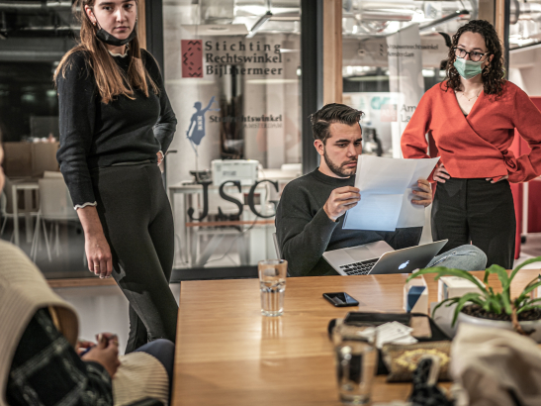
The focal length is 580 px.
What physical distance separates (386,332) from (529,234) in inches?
263

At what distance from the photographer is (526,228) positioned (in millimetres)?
6905

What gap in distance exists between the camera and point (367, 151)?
4.78 m

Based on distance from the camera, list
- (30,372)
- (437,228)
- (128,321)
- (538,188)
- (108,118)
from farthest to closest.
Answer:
(538,188) > (128,321) > (437,228) > (108,118) > (30,372)

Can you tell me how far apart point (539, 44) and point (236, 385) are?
8.21 meters

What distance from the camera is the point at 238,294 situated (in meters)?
1.65

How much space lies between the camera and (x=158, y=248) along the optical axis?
2109mm

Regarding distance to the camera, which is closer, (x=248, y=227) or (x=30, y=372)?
(x=30, y=372)

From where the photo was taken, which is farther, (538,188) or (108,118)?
(538,188)

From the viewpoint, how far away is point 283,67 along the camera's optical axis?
4.66 metres

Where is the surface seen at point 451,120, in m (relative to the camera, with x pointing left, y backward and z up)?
(-0.86, -2.72, 0.39)

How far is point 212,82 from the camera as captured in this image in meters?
4.55

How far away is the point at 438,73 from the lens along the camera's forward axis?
15.3 ft

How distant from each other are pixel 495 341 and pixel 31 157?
4.41 meters

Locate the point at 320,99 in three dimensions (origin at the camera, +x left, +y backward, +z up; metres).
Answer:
(-0.41, -4.63, 0.83)

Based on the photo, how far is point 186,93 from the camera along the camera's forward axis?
14.9 feet

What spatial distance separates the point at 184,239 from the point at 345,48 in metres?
2.01

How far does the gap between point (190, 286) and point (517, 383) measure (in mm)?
1162

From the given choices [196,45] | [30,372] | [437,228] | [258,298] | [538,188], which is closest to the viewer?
[30,372]

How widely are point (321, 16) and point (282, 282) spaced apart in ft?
11.6

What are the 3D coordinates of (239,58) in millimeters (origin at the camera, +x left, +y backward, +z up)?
(242, -4568, 1139)

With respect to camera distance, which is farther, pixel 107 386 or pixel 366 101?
pixel 366 101

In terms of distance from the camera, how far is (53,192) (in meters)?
4.63
